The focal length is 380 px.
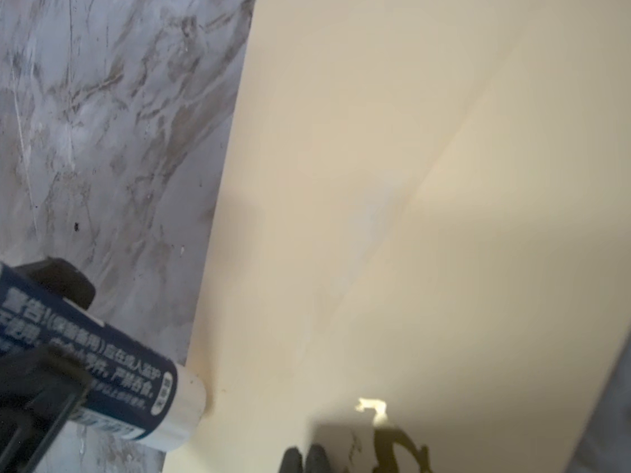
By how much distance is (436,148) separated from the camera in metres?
0.078

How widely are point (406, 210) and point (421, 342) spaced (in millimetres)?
26

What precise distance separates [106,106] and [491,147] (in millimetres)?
198

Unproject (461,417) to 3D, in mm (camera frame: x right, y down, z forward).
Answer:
(28, 33, 73)

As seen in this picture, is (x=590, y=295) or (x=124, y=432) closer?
(x=590, y=295)

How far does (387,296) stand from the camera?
3.31 inches

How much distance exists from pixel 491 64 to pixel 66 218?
0.834 feet

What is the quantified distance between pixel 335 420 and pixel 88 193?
0.192 metres

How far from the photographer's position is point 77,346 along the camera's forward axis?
0.091 m

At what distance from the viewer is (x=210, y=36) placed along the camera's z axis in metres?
0.137

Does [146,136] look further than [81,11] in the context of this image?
No

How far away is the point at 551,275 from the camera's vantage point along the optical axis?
0.213ft

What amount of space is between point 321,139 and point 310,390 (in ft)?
0.201

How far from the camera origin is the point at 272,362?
107 millimetres

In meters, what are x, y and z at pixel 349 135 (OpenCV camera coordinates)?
(0.008, -0.023, 0.093)

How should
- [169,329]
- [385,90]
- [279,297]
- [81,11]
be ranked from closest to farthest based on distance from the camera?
1. [385,90]
2. [279,297]
3. [169,329]
4. [81,11]

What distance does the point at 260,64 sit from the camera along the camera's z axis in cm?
11.8

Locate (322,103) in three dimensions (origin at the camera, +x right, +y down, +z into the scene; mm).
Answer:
(2, -32, 99)

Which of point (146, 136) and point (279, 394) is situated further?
point (146, 136)

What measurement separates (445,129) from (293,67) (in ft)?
0.164

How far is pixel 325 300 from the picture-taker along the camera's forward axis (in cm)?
9.5

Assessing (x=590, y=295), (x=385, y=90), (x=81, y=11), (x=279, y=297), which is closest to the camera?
(x=590, y=295)

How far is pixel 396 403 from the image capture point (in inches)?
3.22
